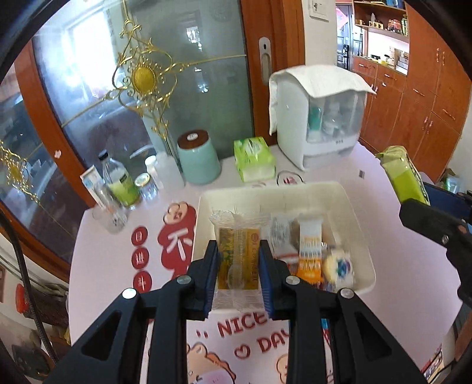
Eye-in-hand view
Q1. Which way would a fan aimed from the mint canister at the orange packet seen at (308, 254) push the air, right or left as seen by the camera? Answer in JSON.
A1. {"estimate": "right"}

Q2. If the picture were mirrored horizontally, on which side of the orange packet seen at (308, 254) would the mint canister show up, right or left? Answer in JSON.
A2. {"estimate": "right"}

